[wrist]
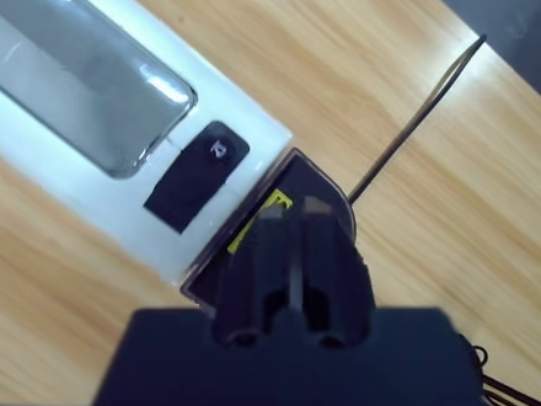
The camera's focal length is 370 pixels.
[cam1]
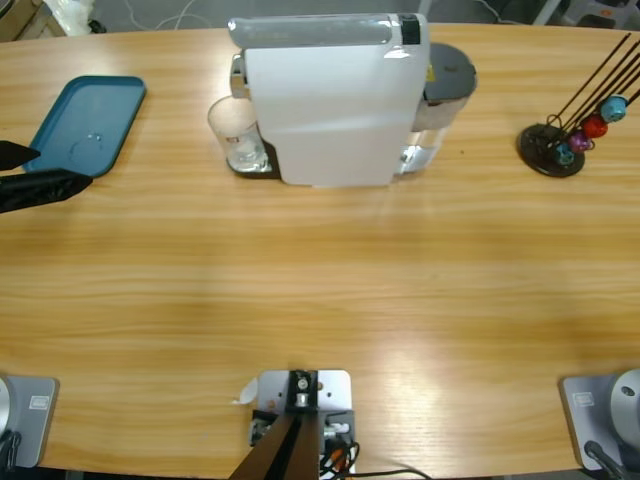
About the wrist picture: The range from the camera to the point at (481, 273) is 0.407 metres.
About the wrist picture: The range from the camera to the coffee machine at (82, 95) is 0.152 metres.
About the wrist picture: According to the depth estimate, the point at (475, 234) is 0.411 metres from the camera.
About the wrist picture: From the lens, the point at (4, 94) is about 0.151 metres away.
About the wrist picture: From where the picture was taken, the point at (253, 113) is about 0.170 metres away.
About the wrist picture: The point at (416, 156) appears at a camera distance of 0.411 metres.
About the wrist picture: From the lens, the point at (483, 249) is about 0.411 metres away.
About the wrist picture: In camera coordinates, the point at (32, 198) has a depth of 0.349 metres.
